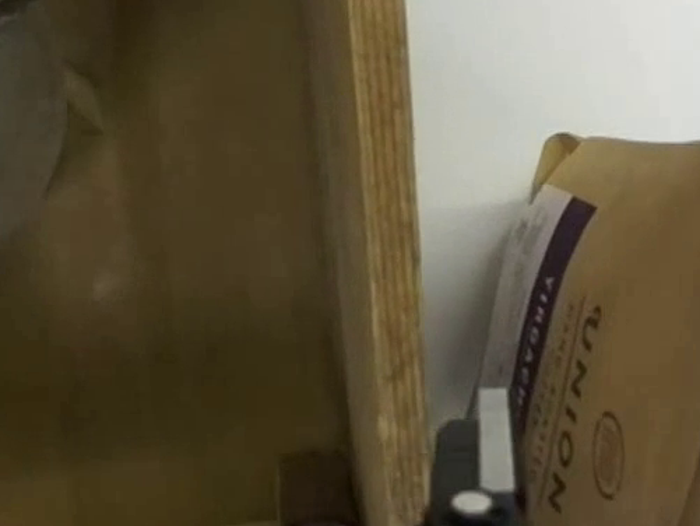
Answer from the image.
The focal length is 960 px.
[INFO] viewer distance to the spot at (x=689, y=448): 15.6 cm
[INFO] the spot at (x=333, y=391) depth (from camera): 32.3 cm
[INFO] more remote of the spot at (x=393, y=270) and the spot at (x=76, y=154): The spot at (x=76, y=154)
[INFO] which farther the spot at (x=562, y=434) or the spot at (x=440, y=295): The spot at (x=440, y=295)
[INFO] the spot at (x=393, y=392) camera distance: 18.0 cm
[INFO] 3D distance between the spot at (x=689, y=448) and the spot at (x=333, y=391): 17.9 cm
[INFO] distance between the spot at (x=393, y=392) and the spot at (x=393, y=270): 2.4 cm
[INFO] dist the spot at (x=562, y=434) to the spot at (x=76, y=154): 17.1 cm
